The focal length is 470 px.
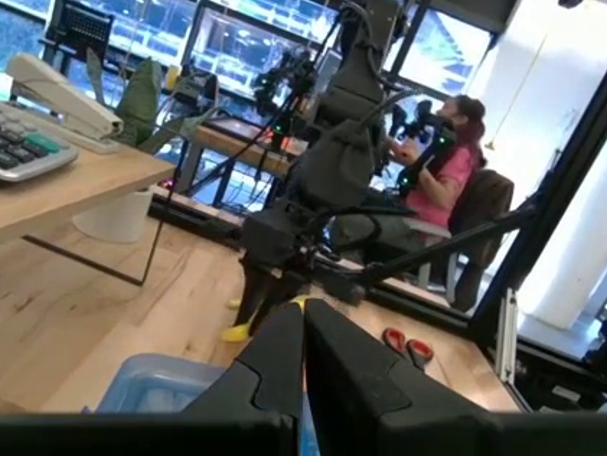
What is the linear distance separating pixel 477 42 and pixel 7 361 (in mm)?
4166

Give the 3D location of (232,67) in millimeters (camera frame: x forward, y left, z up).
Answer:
(3591, 553, 1238)

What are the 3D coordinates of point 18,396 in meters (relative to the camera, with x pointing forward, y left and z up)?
(0.310, 0.203, -0.120)

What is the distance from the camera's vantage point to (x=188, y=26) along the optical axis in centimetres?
349.8

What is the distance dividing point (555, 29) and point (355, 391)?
14.392 ft

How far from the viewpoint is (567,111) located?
3.71m

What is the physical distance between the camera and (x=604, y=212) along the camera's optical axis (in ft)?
12.21

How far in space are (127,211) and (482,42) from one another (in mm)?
3909

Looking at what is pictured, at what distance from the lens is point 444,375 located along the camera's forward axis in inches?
25.06

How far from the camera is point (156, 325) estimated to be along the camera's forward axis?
46.7 cm

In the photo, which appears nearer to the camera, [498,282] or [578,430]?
[578,430]

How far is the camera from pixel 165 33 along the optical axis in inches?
137.63

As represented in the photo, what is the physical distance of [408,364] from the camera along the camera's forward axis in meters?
0.07

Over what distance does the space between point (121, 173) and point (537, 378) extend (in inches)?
29.46

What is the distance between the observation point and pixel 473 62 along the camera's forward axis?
3.88 m

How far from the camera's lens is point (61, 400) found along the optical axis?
0.32 m

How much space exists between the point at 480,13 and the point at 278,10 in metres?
1.60

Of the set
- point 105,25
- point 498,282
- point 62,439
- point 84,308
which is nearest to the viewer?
point 62,439

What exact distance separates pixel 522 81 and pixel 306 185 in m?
3.92

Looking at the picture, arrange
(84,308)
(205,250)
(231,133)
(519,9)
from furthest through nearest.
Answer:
(519,9)
(231,133)
(205,250)
(84,308)

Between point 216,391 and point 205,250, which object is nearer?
point 216,391

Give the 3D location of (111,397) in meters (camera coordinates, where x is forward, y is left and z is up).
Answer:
(0.329, 0.142, -0.125)
